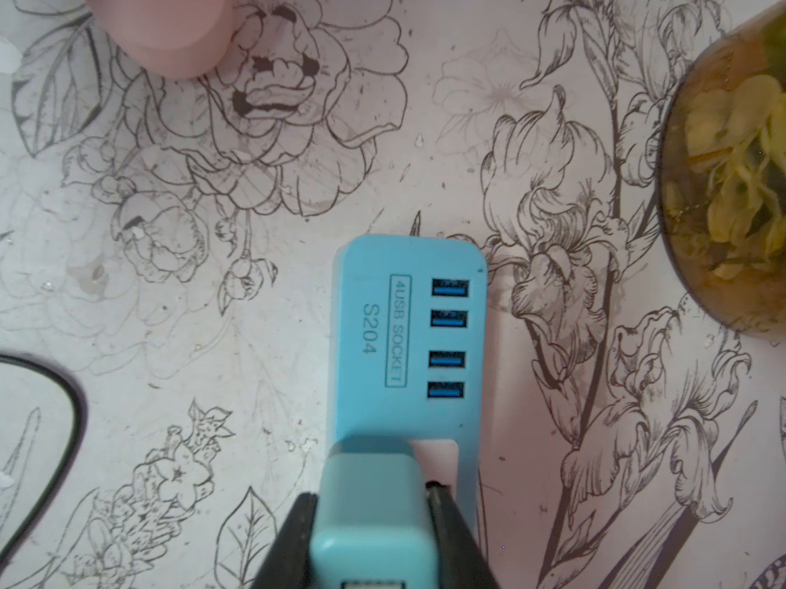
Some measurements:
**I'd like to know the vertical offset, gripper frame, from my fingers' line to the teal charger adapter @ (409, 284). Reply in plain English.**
Shift 0.037 meters up to line up.

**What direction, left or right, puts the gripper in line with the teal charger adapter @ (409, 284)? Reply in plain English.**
Easy: right.

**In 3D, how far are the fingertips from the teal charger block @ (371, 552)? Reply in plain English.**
About 0.024 meters from the teal charger block @ (371, 552).

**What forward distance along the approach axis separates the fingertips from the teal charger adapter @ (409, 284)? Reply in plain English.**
The teal charger adapter @ (409, 284): 0.045 meters.

